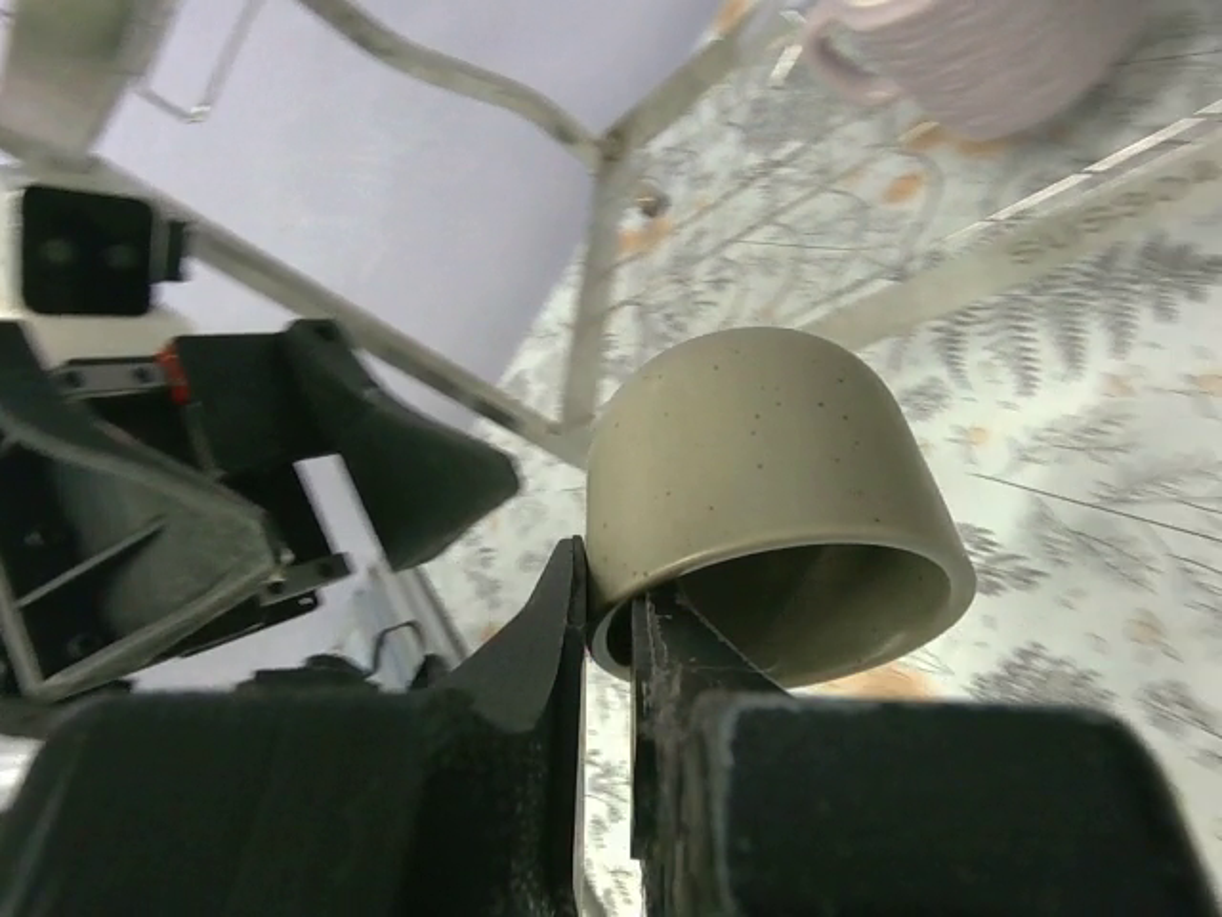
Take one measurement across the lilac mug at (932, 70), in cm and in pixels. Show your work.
Physical size ≈ 13.2 cm
Endpoints: (816, 70), (1108, 70)
Apparent size = 1108 - 816 = 292 px
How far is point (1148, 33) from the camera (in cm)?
35.0
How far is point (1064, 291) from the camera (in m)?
0.332
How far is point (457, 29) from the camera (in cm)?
63.3
